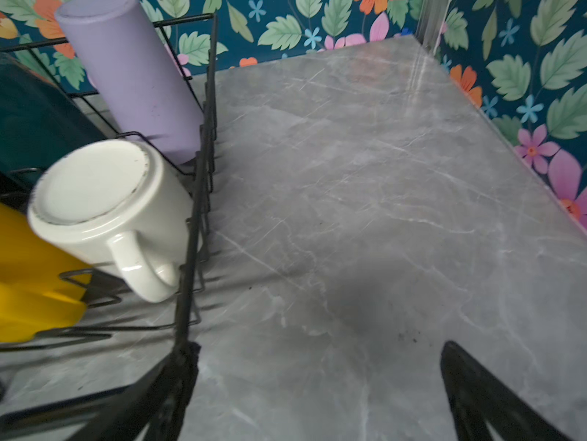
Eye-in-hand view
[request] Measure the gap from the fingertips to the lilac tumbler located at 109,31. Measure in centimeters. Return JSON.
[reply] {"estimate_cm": 25.5}
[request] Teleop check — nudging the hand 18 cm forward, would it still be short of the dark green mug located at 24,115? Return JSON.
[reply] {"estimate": false}
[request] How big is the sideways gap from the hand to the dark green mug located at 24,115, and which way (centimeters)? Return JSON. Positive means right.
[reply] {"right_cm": -22.6}
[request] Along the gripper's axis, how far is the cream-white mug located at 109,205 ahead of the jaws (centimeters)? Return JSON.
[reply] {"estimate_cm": 7.6}
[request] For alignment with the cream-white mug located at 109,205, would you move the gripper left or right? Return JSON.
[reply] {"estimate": "left"}
